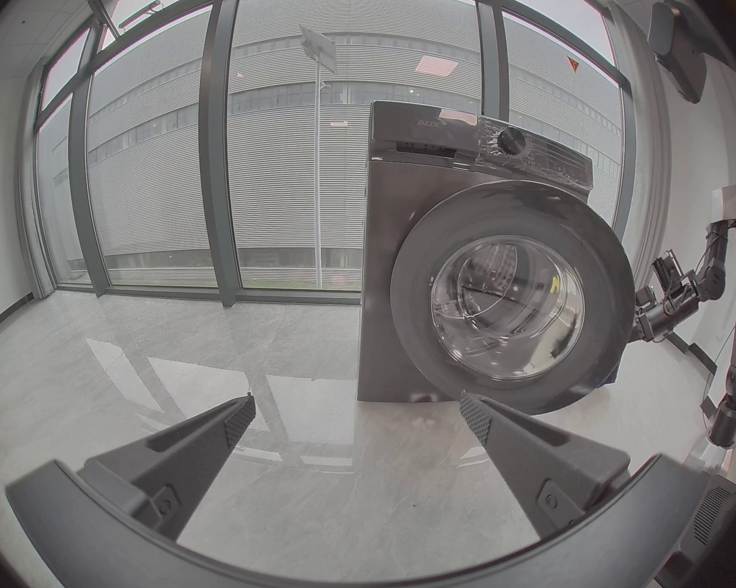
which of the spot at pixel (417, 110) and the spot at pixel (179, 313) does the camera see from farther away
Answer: The spot at pixel (179, 313)
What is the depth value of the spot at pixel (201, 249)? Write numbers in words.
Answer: One hundred fifteen centimetres
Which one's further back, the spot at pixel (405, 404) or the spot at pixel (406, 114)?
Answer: The spot at pixel (405, 404)
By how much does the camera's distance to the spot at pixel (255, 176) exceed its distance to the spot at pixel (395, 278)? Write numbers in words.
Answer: Fifty-five centimetres
